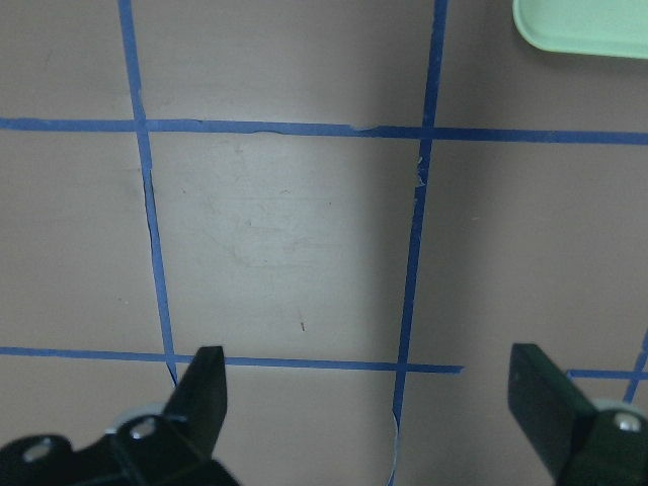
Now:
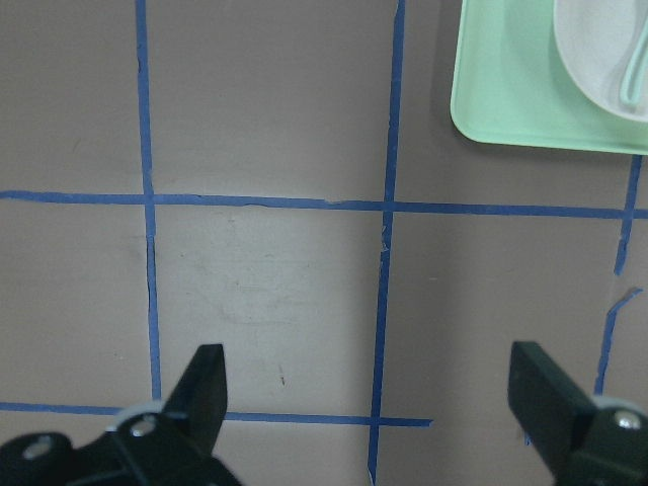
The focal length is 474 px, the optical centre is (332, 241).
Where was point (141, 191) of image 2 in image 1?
[131, 116]
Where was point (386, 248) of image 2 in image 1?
[422, 183]
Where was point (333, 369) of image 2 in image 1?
[358, 315]
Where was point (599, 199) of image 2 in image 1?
out of view
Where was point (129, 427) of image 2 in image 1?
on the gripper
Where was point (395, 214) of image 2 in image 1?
[435, 142]
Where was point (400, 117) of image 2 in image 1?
[447, 19]
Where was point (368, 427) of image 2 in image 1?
[394, 373]
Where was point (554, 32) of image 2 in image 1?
out of view
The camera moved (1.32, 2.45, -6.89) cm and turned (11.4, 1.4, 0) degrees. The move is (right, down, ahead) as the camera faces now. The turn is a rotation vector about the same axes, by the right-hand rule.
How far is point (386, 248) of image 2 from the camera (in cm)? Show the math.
Same point in image 1: (422, 183)
Lens distortion: small
With the camera's turn undone = (422, 183) rotated by (-11.4, -1.4, 0) degrees = (410, 278)
Disparity in y = 278 - 248 = 30 px
Pixels from centre = 278 - 241 = 37 px
Depth = (focal length * move down - pixels from centre * move ahead) / disparity = (474 * 2.45 - 37 * (-6.89)) / 30 = (1161.3 - (-254.93)) / 30 = 1416.23 / 30 = 47.2 cm
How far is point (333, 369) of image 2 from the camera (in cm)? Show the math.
Same point in image 1: (358, 315)
Lens distortion: small
With the camera's turn undone = (358, 315) rotated by (-11.4, -1.4, 0) degrees = (347, 416)
Disparity in y = 416 - 369 = 47 px
Pixels from centre = 416 - 241 = 175 px
Depth = (focal length * move down - pixels from centre * move ahead) / disparity = (474 * 2.45 - 175 * (-6.89)) / 47 = (1161.3 - (-1205.75)) / 47 = 2367.05 / 47 = 50.4 cm
